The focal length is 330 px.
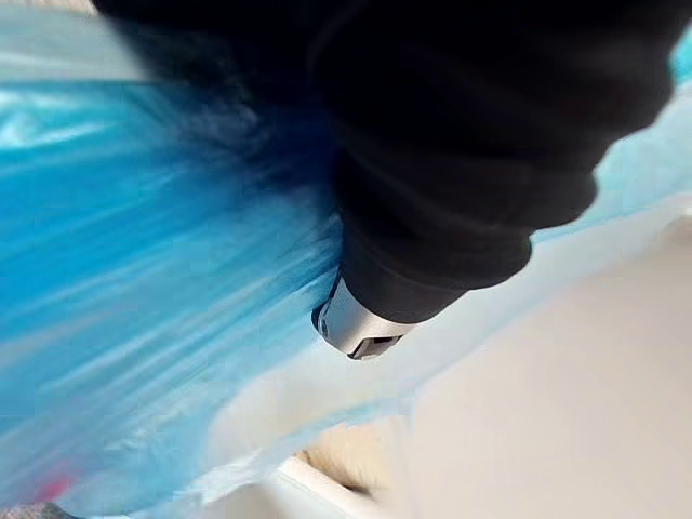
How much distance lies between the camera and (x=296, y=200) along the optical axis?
97mm

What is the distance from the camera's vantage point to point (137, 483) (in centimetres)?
18.5

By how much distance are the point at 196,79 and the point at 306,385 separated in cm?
17.4

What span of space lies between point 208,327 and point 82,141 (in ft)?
0.235

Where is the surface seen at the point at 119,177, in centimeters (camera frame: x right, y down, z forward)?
(-4.9, -1.9, 6.8)

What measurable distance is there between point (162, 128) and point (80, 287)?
0.045m

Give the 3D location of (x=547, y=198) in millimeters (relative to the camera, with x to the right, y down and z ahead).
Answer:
(36, -14, 62)

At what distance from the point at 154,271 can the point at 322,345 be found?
0.105 m

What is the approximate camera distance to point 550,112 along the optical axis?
4.7 cm

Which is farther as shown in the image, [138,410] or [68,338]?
[138,410]

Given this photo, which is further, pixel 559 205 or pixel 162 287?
pixel 162 287

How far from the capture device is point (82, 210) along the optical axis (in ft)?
0.226

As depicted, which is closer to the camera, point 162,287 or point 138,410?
point 162,287

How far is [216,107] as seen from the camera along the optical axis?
0.069 meters

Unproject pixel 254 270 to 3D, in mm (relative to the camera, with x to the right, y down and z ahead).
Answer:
(-33, 0, 109)

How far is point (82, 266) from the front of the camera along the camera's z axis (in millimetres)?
77

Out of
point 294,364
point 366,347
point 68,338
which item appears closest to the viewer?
point 68,338

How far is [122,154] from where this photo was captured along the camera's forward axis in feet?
0.216

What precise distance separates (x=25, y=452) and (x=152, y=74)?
13.5 cm

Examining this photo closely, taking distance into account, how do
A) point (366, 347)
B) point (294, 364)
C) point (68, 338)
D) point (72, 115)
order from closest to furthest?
point (72, 115), point (68, 338), point (366, 347), point (294, 364)

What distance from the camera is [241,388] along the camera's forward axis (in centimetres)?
22.7

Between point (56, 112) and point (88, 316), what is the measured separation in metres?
0.053

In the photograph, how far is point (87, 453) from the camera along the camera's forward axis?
0.137 meters
